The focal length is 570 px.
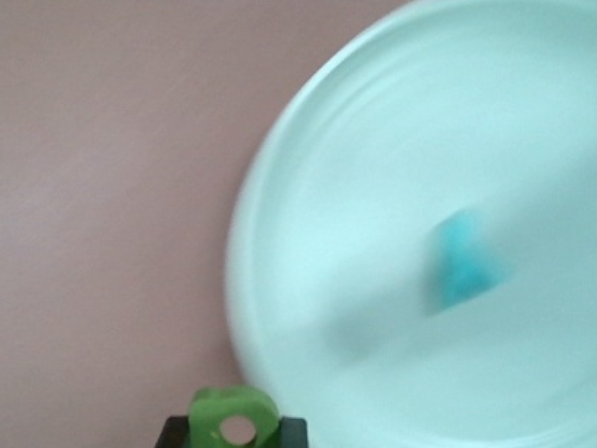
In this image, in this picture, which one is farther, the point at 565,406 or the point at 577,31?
the point at 565,406

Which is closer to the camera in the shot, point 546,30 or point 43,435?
point 546,30

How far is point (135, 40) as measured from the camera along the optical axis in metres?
0.216

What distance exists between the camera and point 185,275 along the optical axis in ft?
0.746

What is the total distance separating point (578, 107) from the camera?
8.46 inches

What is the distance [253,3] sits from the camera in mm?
215

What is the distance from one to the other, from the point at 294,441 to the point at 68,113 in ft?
0.503

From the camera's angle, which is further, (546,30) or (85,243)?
(85,243)

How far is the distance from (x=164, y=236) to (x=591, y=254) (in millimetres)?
168

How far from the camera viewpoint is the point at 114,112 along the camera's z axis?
21.9 cm

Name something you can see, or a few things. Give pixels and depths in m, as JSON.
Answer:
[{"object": "green plate", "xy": [565, 376], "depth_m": 0.230}]

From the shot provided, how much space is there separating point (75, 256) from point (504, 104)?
177 mm

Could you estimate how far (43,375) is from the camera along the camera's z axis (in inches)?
9.10

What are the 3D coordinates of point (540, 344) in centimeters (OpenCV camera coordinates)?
(9.7, 4.8, 22.8)

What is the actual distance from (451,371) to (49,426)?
6.72 inches

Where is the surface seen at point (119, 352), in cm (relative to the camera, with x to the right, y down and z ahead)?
(-7.5, 5.3, 23.1)

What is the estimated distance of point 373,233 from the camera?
0.221 m

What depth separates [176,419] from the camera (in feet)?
0.496
